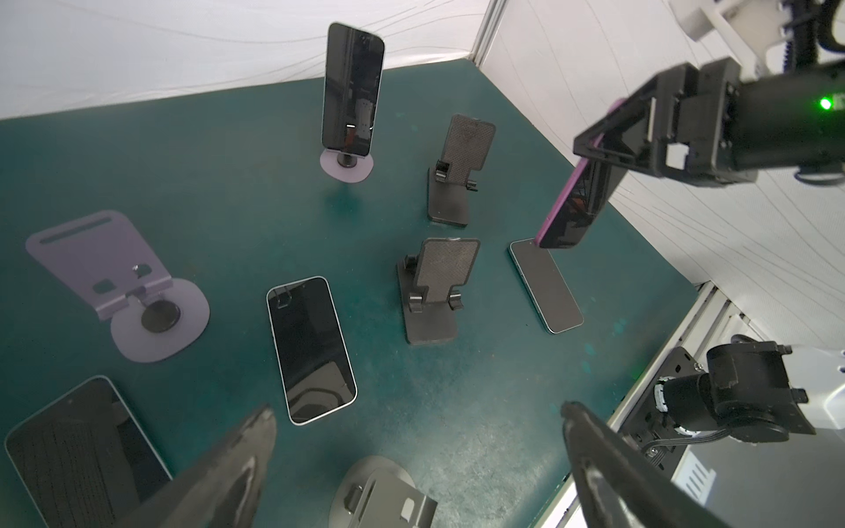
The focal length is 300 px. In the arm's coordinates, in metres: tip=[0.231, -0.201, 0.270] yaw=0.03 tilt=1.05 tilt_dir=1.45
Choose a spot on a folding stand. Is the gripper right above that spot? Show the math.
Folding stand: pixel (471, 134)
Going straight down, the gripper lands at: (351, 448)
Error right in the image ≈ 0.125 m
Error up in the image ≈ 0.364 m
Image right, in the arm's axes = (cos(yaw), sin(yaw)) = (cos(0.03), sin(0.03)) = (1.000, 0.030)
Image up, in the arm's axes = (-sin(yaw), cos(yaw)) = (-0.030, 1.000)
Move = error right · image right + error up · image up = 0.125 · (1.000, 0.030) + 0.364 · (-0.030, 1.000) = (0.114, 0.368) m
Goal = tip + move = (0.231, -0.201) + (0.114, 0.368) = (0.345, 0.167) m
Length of the move = √(0.114² + 0.368²) = 0.385 m
Lined up (within 0.02 m)? 0.385 ≥ 0.02, so no
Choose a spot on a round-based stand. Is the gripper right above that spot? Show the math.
Round-based stand: pixel (156, 328)
Going straight down, the gripper lands at: (351, 448)
Error right in the image ≈ -0.212 m
Error up in the image ≈ 0.100 m
Image right, in the arm's axes = (cos(yaw), sin(yaw)) = (cos(0.03), sin(0.03)) = (1.000, 0.030)
Image up, in the arm's axes = (-sin(yaw), cos(yaw)) = (-0.030, 1.000)
Move = error right · image right + error up · image up = -0.212 · (1.000, 0.030) + 0.100 · (-0.030, 1.000) = (-0.215, 0.094) m
Goal = tip + move = (0.231, -0.201) + (-0.215, 0.094) = (0.016, -0.107) m
Length of the move = √((-0.215)² + 0.094²) = 0.235 m
Lined up (within 0.02 m)? 0.235 ≥ 0.02, so no
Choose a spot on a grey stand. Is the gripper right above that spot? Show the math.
Grey stand: pixel (388, 504)
Going straight down, the gripper lands at: (351, 448)
Error right in the image ≈ 0.026 m
Error up in the image ≈ -0.037 m
Image right, in the arm's axes = (cos(yaw), sin(yaw)) = (cos(0.03), sin(0.03)) = (1.000, 0.030)
Image up, in the arm's axes = (-sin(yaw), cos(yaw)) = (-0.030, 1.000)
Move = error right · image right + error up · image up = 0.026 · (1.000, 0.030) + (-0.037) · (-0.030, 1.000) = (0.027, -0.036) m
Goal = tip + move = (0.231, -0.201) + (0.027, -0.036) = (0.258, -0.237) m
Length of the move = √(0.027² + (-0.036)²) = 0.045 m
Lined up (within 0.02 m)? 0.045 ≥ 0.02, so no
